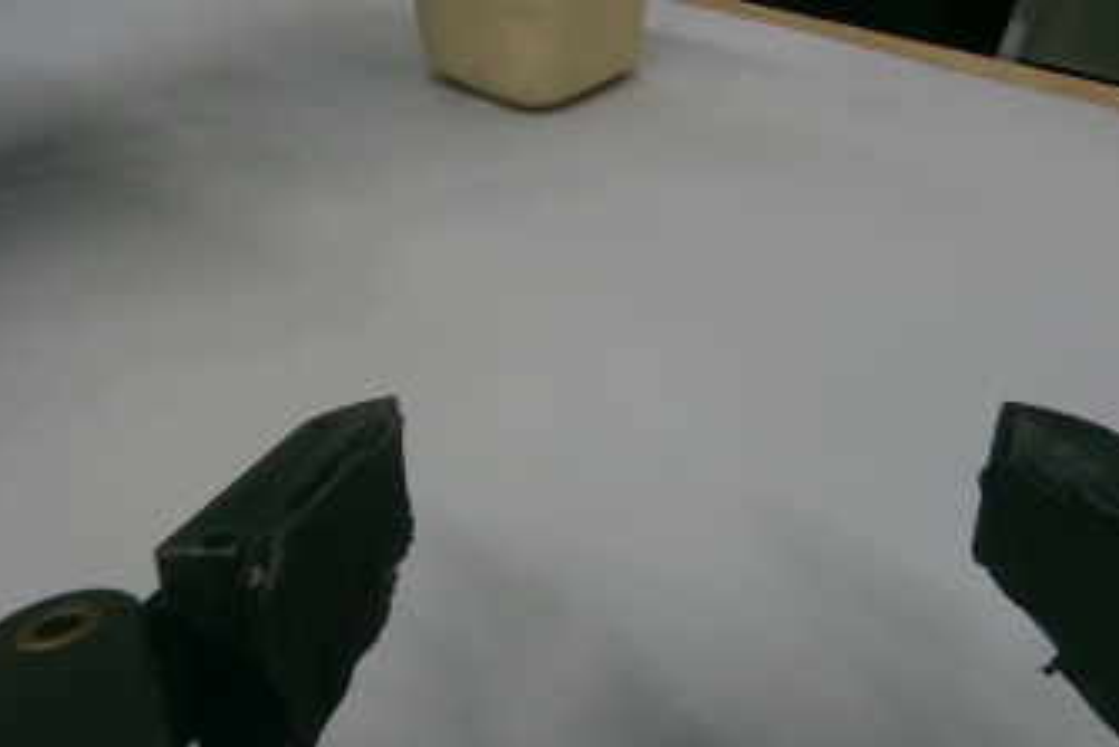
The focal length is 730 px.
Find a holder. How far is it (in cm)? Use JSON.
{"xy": [537, 45], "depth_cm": 28.9}
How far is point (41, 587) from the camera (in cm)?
14.6
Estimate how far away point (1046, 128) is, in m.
0.317
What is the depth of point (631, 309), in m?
0.217
